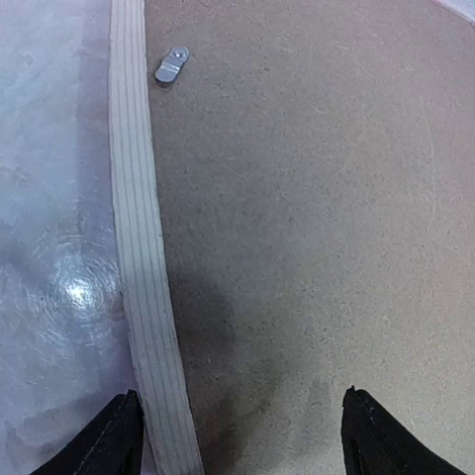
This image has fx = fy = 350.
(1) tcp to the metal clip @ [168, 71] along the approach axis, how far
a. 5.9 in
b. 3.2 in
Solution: b.
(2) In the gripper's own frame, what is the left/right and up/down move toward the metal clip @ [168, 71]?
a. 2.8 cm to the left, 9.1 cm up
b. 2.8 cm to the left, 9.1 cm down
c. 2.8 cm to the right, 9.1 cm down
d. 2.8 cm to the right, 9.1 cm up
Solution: a.
